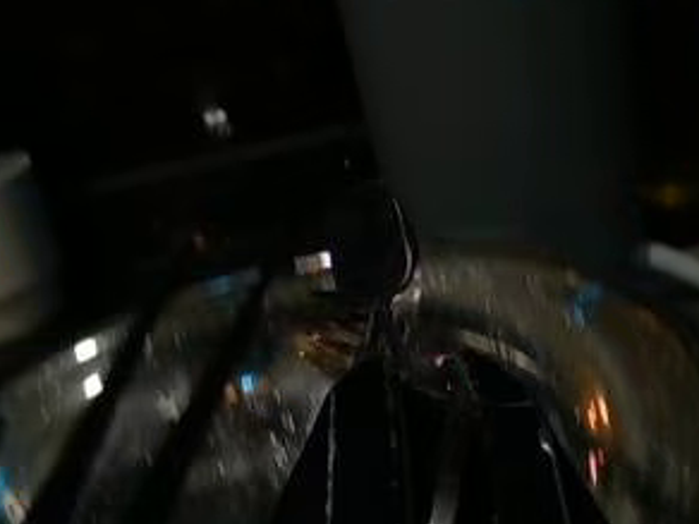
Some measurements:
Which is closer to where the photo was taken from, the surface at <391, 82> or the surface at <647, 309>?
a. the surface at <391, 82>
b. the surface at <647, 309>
b

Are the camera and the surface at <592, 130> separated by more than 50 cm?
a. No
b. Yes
a

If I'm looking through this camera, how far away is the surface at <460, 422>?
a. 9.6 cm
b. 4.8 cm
a

